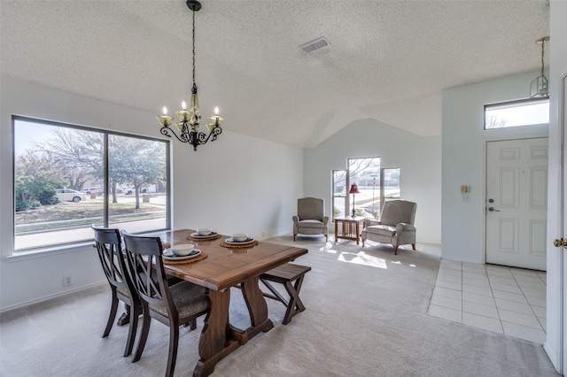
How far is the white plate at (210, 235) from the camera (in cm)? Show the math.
Edges: (191, 236), (218, 234)
True size ≈ 30.3 cm
Apparent size = sqrt((218 - 191)^2 + (236 - 234)^2) = 27 px
Focal length ≈ 250 px
Depth = focal length * true size / apparent size = 250 * 30.3 / 27 = 280.6 cm
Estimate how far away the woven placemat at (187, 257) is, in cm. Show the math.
Edges: (163, 262), (207, 254)
True size ≈ 33.7 cm
Apparent size = sqrt((207 - 163)^2 + (262 - 254)^2) = 45 px
Depth = focal length * true size / apparent size = 250 * 33.7 / 45 = 187.2 cm
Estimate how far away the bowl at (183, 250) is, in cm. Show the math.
Edges: (171, 249), (194, 247)
True size ≈ 18.3 cm
Apparent size = sqrt((194 - 171)^2 + (249 - 247)^2) = 23 px
Depth = focal length * true size / apparent size = 250 * 18.3 / 23 = 198.9 cm
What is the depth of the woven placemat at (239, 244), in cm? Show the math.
Edges: (219, 245), (258, 244)
True size ≈ 36.6 cm
Apparent size = sqrt((258 - 219)^2 + (245 - 244)^2) = 39 px
Depth = focal length * true size / apparent size = 250 * 36.6 / 39 = 234.6 cm
